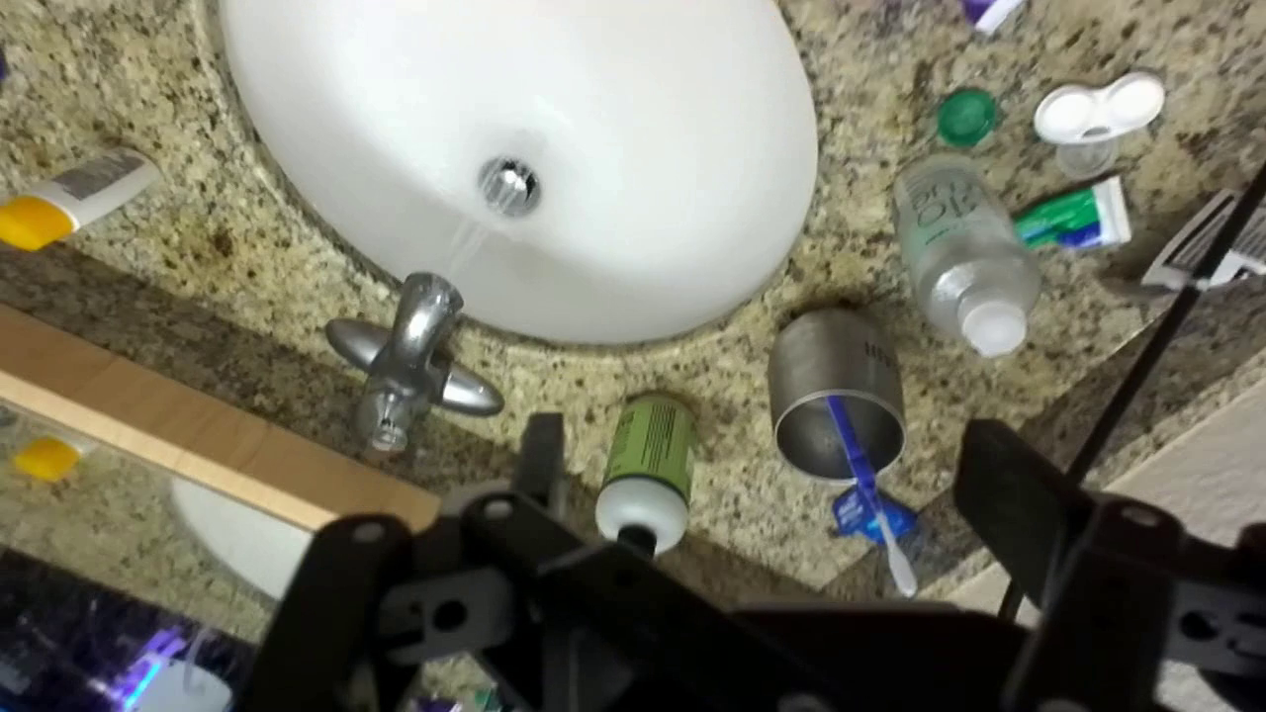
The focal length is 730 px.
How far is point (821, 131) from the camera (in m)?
0.447
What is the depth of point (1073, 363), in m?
0.513
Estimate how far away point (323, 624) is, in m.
0.089
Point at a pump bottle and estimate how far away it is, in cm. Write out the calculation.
Pixel: (650, 455)
Edge pixels: (607, 461), (691, 483)
Size in pixels = sqrt((691 - 607)**2 + (483 - 461)**2) = 87 px
Actual size ~ 6.4 cm
Distance = focal length * actual size / size in pixels = 730 * 6.4 / 87 = 53.7 cm
